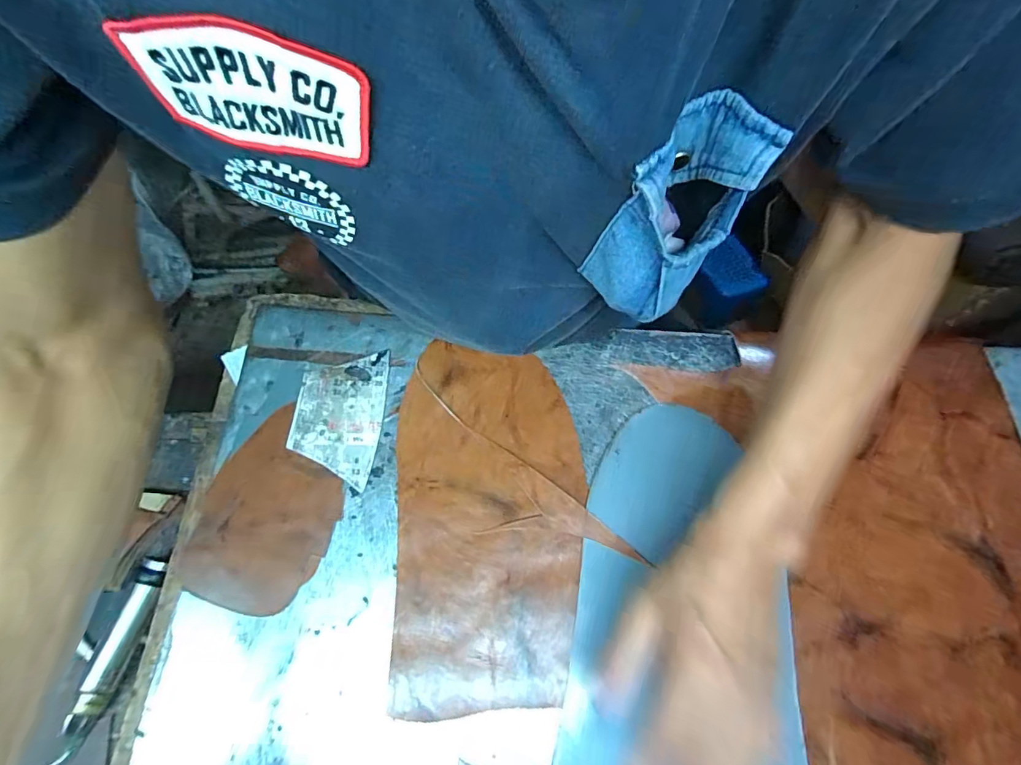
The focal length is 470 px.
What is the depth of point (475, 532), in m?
0.372
